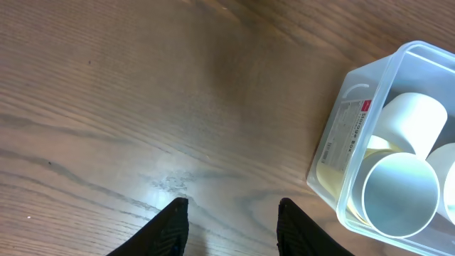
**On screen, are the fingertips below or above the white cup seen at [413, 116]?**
The fingertips appear below the white cup seen at [413, 116] in the image.

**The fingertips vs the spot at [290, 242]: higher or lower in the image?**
In the image, the fingertips appear higher than the spot at [290, 242].

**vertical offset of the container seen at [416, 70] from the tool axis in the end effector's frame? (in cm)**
Go 2.4 centimeters up.

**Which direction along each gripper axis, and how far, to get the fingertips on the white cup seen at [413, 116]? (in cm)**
It's 19.4 centimeters right, 2.1 centimeters down and 15.1 centimeters forward.

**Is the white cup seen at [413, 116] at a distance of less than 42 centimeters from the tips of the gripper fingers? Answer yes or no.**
yes

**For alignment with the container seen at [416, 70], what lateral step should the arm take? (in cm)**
Looks like 19.2 centimeters right.

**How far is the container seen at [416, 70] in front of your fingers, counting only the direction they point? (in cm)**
16.7 centimeters ahead.

